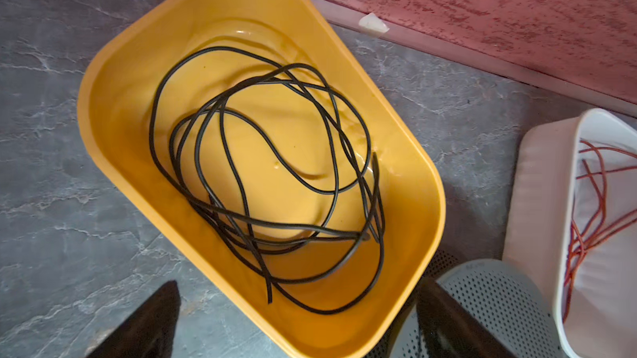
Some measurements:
> If this photo were rotated 90 degrees counterclockwise, would the grey perforated spool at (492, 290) end up nearer the top or bottom?
Top.
> If this photo were rotated 90 degrees clockwise, would the grey perforated spool end up nearer the top or bottom?
Bottom.
